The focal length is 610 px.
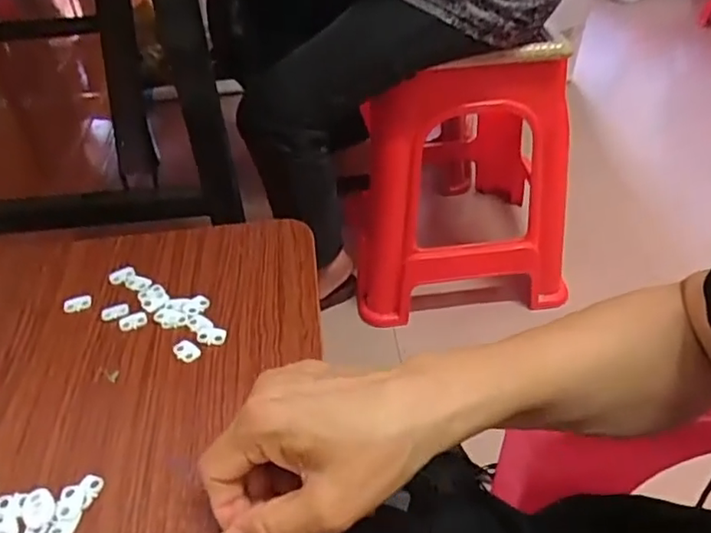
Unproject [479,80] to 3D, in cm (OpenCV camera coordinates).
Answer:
(18.3, -27.5, 89.5)

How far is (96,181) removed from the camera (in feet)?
5.006

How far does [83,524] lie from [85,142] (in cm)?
132.4

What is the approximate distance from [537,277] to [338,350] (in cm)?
38.0

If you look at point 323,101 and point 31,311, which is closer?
point 31,311

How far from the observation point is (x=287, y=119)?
0.882 m

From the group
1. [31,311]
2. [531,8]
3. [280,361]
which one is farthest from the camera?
[531,8]

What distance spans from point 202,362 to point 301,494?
0.483 feet

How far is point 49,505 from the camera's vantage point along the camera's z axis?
321 mm

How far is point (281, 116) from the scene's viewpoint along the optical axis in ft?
2.854

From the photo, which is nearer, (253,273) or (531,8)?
(253,273)

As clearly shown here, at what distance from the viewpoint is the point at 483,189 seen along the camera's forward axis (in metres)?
1.409

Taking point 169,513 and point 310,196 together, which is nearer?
point 169,513

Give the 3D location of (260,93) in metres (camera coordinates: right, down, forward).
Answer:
(-0.129, -0.236, 0.825)

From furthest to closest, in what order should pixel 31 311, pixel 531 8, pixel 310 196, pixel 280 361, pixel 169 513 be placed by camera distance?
pixel 310 196, pixel 531 8, pixel 31 311, pixel 280 361, pixel 169 513

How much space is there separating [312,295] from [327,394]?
160 mm

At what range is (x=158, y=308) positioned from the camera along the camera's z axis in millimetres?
431

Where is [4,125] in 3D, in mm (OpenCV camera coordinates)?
(-764, -307, 1316)

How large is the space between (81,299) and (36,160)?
1.153 metres

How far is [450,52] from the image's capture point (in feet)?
2.648

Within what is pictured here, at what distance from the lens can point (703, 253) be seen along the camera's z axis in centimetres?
194.7

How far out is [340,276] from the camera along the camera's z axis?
1140mm

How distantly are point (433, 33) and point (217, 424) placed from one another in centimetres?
57.7
